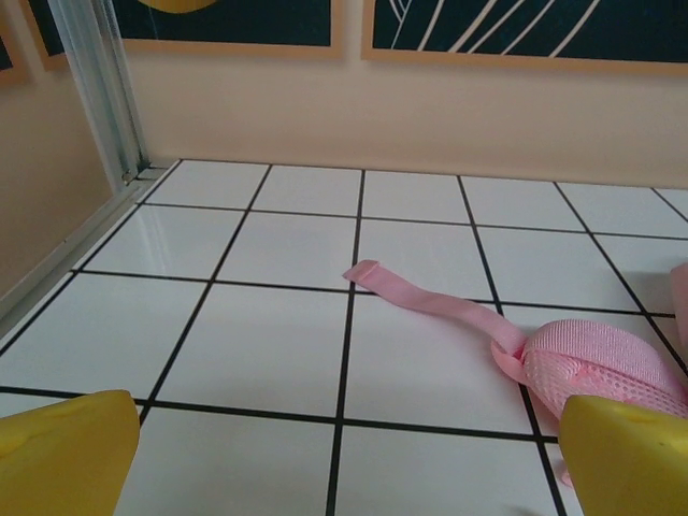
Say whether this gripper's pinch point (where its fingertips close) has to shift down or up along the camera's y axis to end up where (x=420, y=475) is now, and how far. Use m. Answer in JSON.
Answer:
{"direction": "down", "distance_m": 0.064}

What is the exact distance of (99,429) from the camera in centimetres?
8.0

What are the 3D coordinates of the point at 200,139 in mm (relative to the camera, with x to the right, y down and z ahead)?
(-163, -139, 487)

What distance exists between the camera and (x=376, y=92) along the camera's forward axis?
0.444 metres

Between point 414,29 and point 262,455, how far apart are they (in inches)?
15.49

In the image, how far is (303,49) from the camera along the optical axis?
42.7 centimetres

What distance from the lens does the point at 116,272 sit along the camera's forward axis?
1.005 ft

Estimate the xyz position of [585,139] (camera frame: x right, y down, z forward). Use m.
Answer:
(0.260, -0.130, 0.451)

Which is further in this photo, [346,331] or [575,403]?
[346,331]

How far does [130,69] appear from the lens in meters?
0.450

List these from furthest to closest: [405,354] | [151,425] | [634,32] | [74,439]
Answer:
[634,32] → [405,354] → [151,425] → [74,439]

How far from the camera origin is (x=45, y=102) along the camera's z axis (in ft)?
1.248

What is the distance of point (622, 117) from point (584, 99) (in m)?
0.048

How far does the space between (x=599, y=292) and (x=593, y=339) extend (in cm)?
9.9

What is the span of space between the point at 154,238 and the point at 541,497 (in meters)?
0.311

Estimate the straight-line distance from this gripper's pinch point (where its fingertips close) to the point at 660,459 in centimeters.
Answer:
5.6

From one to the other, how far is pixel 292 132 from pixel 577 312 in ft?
1.104

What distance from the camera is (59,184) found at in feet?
1.297

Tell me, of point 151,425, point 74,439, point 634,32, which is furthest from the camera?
point 634,32

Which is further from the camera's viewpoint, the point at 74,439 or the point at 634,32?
the point at 634,32

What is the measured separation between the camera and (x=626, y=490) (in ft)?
0.244

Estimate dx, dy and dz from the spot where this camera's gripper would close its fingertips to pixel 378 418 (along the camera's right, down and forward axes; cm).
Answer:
(1.7, 4.6, 12.2)

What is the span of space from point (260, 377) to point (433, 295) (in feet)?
0.414

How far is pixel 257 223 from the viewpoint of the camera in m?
0.364

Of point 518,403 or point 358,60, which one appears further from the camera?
point 358,60

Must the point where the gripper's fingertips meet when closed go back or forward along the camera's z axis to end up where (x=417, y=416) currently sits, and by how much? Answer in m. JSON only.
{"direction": "forward", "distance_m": 0.124}

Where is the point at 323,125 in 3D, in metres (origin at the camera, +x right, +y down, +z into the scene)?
(-0.021, -0.149, 0.467)
